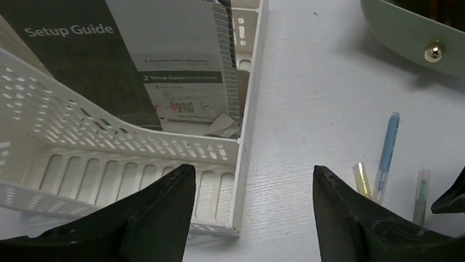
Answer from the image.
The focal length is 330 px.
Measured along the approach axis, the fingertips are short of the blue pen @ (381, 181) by 12.5 cm.
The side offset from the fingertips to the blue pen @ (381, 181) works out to 14.3 cm right.
